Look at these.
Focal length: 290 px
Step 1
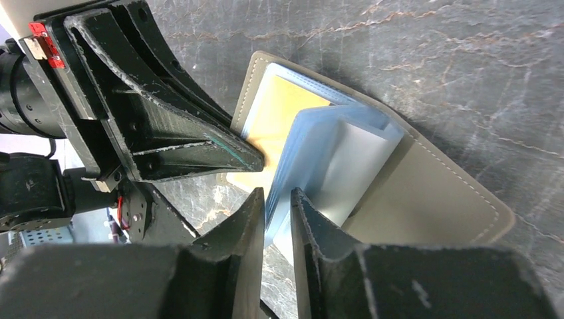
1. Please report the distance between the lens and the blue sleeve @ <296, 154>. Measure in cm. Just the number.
13.3
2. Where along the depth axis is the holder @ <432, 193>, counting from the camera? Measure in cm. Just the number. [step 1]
14.5
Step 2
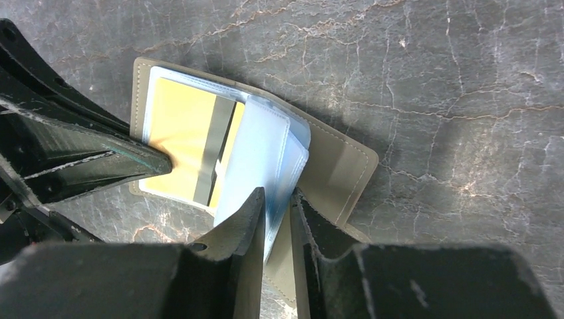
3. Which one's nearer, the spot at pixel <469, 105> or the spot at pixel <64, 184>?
spot at pixel <469, 105>
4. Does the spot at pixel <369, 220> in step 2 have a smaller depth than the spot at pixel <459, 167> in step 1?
No.
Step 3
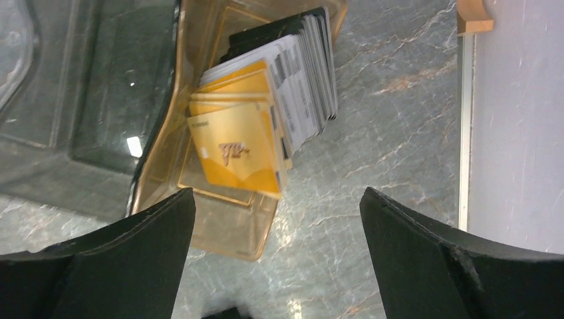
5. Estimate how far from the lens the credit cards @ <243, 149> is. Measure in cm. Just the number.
17.7
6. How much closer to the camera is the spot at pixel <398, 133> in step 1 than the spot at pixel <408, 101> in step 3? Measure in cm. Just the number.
8.8
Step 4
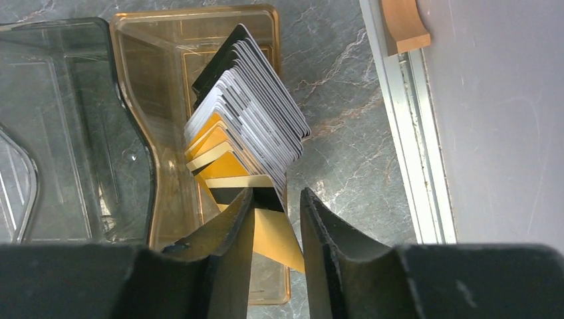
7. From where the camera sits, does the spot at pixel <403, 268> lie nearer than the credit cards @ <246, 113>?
Yes.
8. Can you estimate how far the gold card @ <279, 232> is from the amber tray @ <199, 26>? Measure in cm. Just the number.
11.6
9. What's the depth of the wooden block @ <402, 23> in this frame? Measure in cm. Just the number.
21.9
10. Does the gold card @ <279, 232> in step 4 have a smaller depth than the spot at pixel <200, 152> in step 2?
Yes.
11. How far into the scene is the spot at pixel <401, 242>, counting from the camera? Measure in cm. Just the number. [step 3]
9.9
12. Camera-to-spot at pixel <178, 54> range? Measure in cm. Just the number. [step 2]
20.8
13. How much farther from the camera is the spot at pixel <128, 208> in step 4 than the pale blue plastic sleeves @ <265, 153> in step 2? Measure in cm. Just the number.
7.6
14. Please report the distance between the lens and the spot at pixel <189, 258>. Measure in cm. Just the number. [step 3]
24.7
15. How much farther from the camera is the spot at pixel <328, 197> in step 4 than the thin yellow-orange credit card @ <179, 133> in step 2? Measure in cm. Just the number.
3.6
